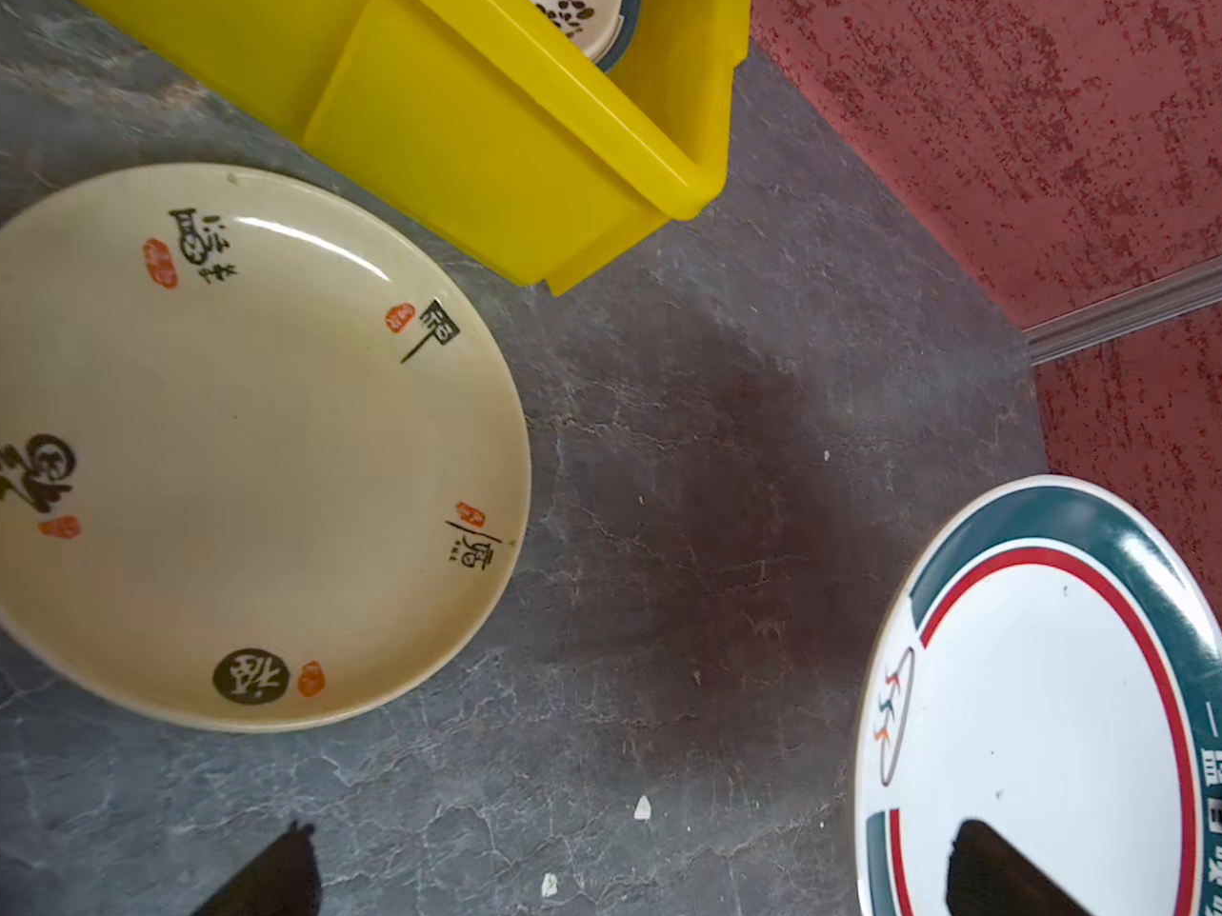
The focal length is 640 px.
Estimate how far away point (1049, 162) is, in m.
0.588
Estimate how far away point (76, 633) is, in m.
0.146
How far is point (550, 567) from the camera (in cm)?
25.4
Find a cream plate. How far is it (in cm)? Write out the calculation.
Location: (218, 429)
Opposite edges: (71, 677), (372, 216)
Size in pixels = sqrt((372 - 71)^2 + (677 - 216)^2) = 551 px
True size ≈ 14.7 cm
Distance = focal length * true size / size in pixels = 640 * 14.7 / 551 = 17.1 cm
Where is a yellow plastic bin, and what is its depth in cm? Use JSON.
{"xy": [365, 36], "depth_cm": 17.6}
